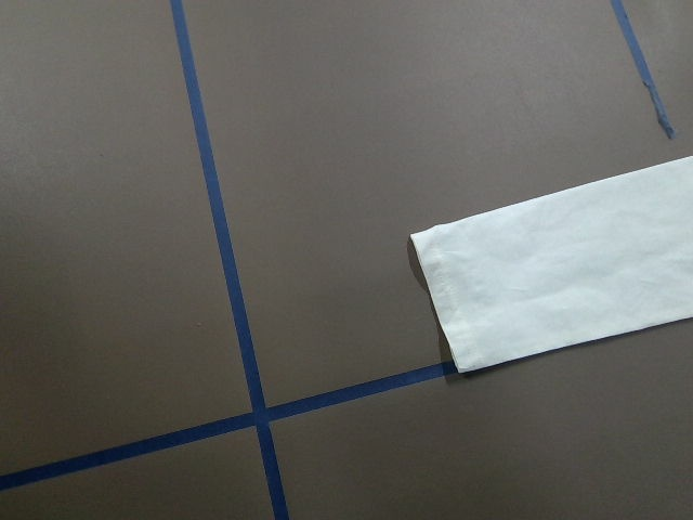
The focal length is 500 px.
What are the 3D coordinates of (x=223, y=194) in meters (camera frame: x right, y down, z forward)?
(-0.101, -0.056, 0.411)

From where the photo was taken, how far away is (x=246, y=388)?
0.38m

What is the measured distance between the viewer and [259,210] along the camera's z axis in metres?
0.41

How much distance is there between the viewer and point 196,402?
377mm

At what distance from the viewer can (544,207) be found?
1.401 ft

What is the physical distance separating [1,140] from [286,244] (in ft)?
0.81

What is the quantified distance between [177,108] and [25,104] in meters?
0.12

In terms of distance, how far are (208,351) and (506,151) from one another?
29.8 centimetres

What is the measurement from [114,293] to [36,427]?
0.361 feet

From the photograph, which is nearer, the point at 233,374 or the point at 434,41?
the point at 233,374

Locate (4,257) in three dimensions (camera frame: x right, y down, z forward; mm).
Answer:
(-265, -4, 388)

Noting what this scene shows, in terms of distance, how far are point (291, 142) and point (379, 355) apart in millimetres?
191

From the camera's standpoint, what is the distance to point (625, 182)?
1.435 feet

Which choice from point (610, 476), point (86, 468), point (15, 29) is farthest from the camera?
point (15, 29)

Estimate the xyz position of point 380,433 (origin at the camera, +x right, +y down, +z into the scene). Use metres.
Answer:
(0.025, 0.130, 0.382)

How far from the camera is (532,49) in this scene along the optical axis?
1.504ft

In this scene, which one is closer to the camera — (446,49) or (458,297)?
(458,297)

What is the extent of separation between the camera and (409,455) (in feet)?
1.25

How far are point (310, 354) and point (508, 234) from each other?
0.19 m

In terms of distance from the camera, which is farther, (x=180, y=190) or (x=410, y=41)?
(x=410, y=41)

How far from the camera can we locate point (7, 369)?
0.37 meters

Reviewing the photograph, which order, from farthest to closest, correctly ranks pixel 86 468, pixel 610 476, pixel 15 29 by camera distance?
pixel 15 29 > pixel 610 476 > pixel 86 468

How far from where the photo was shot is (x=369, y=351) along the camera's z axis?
1.292 ft
